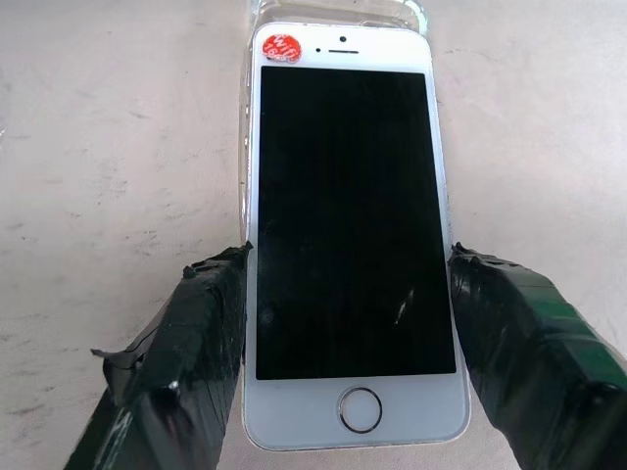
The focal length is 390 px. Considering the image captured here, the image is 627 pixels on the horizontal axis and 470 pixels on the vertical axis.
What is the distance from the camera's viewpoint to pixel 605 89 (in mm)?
141

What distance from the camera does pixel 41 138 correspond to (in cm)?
10.8

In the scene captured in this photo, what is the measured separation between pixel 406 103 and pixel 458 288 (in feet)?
0.185

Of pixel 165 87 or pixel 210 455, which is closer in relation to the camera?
pixel 210 455

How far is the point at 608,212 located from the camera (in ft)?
0.416

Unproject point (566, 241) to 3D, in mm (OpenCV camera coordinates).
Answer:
(82, 2, 122)

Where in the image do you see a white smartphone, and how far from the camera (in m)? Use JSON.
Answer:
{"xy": [351, 236], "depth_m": 0.102}

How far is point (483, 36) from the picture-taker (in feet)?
0.446

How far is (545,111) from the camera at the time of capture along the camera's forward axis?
13.4 centimetres

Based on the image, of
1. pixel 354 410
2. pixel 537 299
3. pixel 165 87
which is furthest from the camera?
pixel 165 87

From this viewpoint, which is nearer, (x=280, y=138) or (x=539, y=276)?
(x=539, y=276)

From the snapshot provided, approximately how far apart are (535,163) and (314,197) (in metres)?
0.079

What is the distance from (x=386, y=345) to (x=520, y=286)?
0.123 feet

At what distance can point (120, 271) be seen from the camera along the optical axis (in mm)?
103

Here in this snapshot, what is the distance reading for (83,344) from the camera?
3.82 inches

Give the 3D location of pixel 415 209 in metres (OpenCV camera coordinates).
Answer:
(0.029, -0.007, 0.105)

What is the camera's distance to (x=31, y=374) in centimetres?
9.4

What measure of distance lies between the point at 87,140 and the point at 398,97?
91 mm
